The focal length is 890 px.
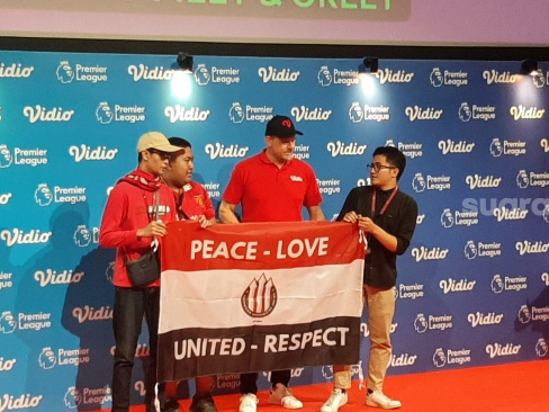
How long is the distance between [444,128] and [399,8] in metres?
0.95

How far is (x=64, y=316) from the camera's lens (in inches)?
224

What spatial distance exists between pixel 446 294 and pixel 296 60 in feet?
6.72

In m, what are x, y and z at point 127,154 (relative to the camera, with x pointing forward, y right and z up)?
(5.84, -0.96, 0.34)

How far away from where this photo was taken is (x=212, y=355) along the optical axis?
203 inches

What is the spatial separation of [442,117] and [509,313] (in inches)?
62.2

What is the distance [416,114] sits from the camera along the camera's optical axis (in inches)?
256

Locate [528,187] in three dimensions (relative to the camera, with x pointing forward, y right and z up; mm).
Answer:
(6793, 1939, 142)

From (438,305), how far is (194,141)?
7.18ft

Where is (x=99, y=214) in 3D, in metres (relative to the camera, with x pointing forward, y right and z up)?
(5.78, -1.14, -0.05)

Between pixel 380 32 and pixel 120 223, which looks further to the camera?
pixel 380 32

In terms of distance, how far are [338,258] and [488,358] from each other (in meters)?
2.01

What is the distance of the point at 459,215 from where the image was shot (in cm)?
662

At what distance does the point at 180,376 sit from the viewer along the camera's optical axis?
5103mm

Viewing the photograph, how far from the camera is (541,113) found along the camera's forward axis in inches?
269

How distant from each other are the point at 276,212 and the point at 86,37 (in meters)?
1.70

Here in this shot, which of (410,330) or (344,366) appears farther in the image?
(410,330)

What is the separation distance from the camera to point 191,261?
5.06 m

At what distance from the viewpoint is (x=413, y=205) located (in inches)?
214

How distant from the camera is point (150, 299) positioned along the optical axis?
5107mm

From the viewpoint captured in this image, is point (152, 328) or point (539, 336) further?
point (539, 336)
